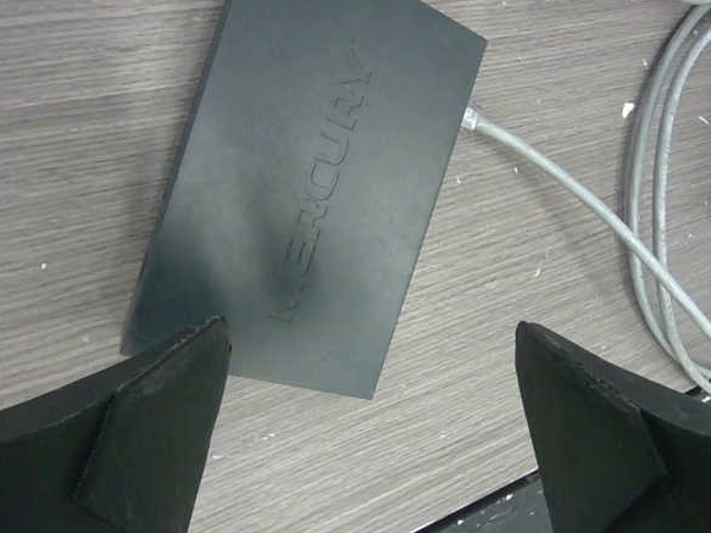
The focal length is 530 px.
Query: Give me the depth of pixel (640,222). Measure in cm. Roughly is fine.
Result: Around 30 centimeters.
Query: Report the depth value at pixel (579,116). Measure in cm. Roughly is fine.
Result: Around 27 centimeters.
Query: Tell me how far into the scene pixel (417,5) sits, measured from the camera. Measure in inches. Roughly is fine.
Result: Around 8 inches.
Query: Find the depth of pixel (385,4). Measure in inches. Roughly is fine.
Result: Around 8 inches.
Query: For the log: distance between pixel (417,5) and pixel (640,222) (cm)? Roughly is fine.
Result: Around 19 centimeters.
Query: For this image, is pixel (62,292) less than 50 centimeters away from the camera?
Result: Yes.
